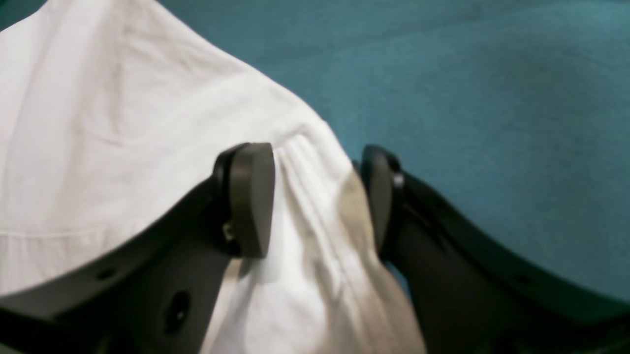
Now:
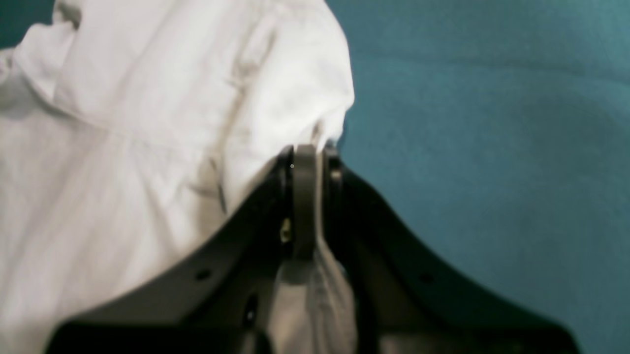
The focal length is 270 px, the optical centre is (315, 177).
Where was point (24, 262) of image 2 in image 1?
out of view
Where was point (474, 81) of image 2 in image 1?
[375, 60]
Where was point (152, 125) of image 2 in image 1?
[38, 221]
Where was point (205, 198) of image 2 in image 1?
hidden
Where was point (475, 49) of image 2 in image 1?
[367, 22]
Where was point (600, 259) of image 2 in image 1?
[557, 224]
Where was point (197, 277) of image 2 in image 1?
on the gripper
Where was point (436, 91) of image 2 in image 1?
[337, 85]
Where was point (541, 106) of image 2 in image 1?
[454, 68]
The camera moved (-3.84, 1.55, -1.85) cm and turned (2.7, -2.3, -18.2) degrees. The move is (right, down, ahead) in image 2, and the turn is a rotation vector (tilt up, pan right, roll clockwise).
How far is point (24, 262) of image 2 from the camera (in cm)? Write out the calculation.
Match in image 1: out of view, so can't triangulate
Depth by eye ≈ 13.7 cm
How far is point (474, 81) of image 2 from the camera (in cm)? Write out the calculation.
Match in image 1: (375, 60)
Lens distortion: small
Without the rotation = (375, 60) rotated by (-2.7, 2.3, 18.2) degrees = (417, 99)
Parallax in x = 417 − 474 = -57 px
Pixels from centre = 417 − 315 = 102 px
Depth = (focal length × move right − pixels from centre × move ahead) ÷ parallax = (270 × (-3.84) − 102 × (-1.85)) ÷ (-57) = (-1036.8 − (-188.7)) ÷ (-57) = -848.1 ÷ (-57) = 14.9 cm
